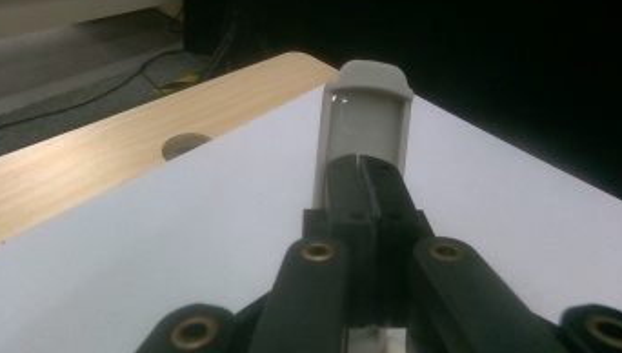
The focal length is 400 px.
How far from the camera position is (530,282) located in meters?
0.290

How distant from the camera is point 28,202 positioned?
0.295 meters

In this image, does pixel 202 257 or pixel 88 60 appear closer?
pixel 202 257

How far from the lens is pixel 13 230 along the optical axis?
277 mm

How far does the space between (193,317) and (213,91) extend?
0.404 meters

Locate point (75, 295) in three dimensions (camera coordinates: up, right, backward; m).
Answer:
(-0.068, -0.134, -0.229)

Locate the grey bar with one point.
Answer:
[364,119]

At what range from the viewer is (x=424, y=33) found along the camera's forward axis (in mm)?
833

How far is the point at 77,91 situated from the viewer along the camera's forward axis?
1461 mm

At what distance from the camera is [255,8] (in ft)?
3.950

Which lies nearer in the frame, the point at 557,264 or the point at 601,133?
the point at 557,264

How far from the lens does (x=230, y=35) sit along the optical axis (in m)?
1.338

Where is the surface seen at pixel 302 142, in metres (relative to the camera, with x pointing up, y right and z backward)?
(0.031, -0.007, -0.365)

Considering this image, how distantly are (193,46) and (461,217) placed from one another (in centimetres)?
149.8

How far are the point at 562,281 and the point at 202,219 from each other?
27.2 centimetres

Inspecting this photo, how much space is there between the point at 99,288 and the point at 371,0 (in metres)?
0.849

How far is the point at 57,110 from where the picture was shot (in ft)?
4.514

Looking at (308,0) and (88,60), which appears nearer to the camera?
(308,0)
